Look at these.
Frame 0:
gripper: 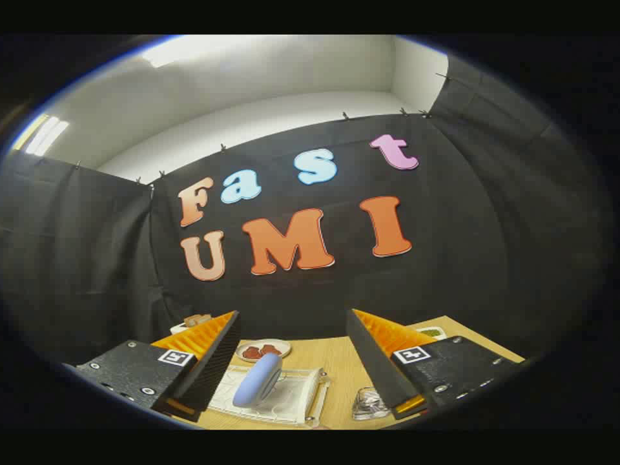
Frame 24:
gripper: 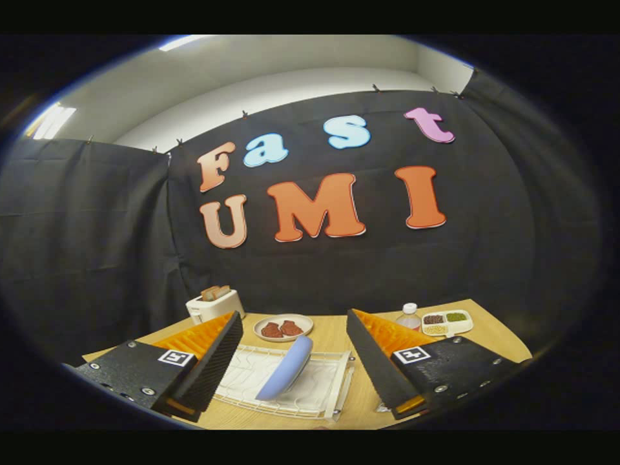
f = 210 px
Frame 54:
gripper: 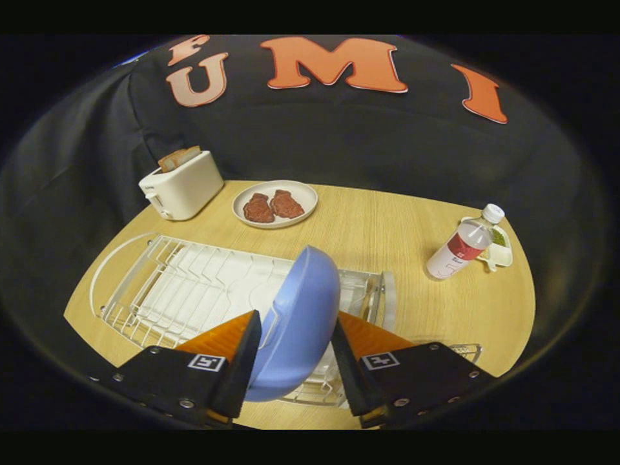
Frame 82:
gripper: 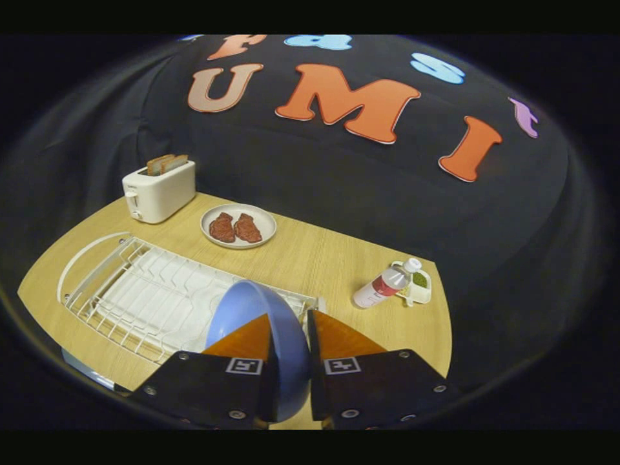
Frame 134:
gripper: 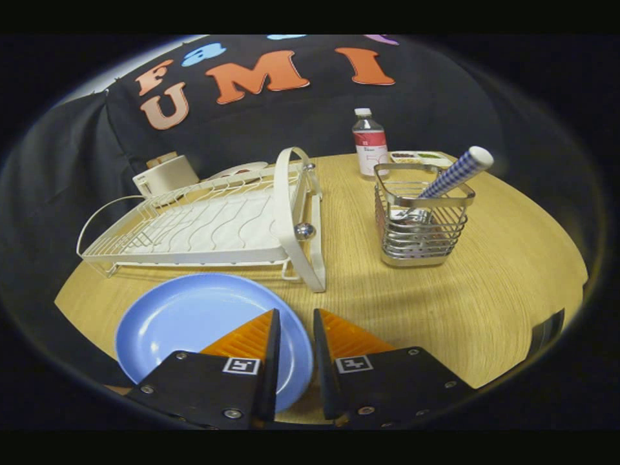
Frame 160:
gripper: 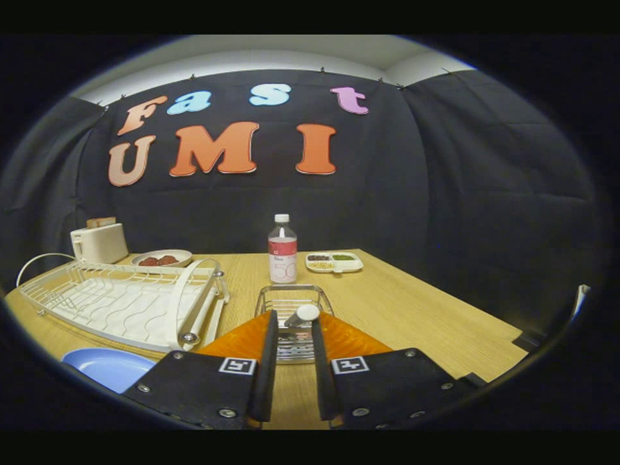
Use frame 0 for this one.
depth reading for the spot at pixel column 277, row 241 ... 32 inches.
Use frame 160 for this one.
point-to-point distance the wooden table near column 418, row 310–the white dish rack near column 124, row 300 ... 22 inches.
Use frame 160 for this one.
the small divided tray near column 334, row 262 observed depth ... 25 inches.
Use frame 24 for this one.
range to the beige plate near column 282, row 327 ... 25 inches.
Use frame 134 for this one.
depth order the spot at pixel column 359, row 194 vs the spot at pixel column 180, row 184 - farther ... The spot at pixel column 180, row 184.
